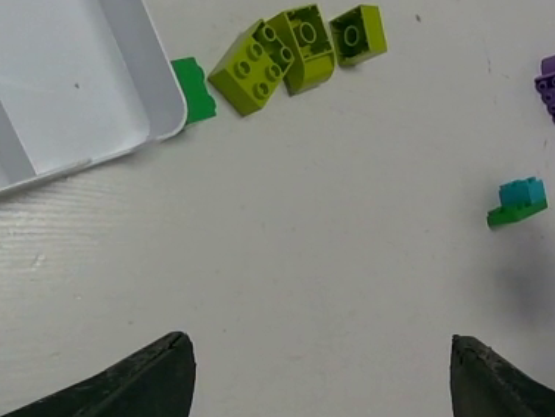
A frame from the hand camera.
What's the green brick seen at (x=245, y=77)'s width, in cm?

about 3.7 centimeters

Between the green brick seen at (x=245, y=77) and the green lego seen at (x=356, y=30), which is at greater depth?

the green lego

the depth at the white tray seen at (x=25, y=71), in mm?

about 267 millimeters

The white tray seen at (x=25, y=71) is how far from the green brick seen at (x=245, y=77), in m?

about 0.114 meters

